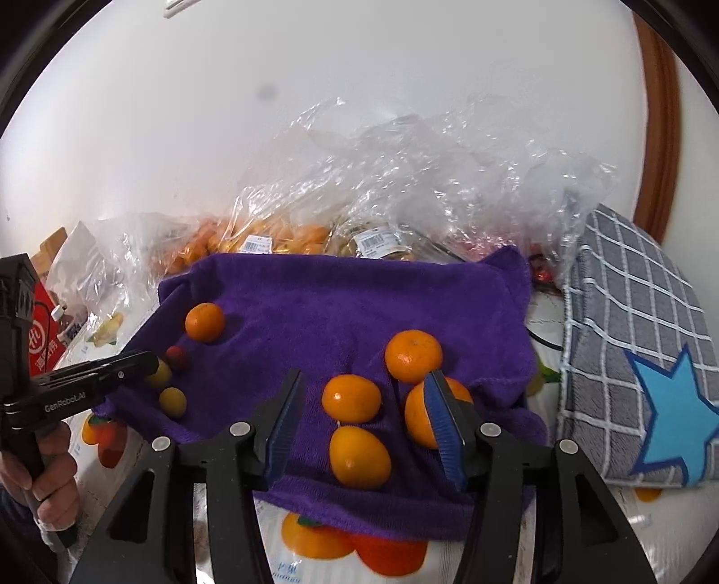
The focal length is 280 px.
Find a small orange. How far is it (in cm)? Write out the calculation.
Pixel: (413, 353)
Edges: (389, 371), (435, 339)
Span in pixels = sqrt((435 - 389)**2 + (371 - 339)**2) = 56 px
True span ~ 3.9 cm
Distance from the camera = focal length * true span / span in pixels = 280 * 3.9 / 56 = 19.5 cm
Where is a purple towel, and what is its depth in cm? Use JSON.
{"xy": [326, 317], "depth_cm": 25.3}
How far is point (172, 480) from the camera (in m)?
0.049
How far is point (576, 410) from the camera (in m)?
0.134
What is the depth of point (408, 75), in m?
0.273
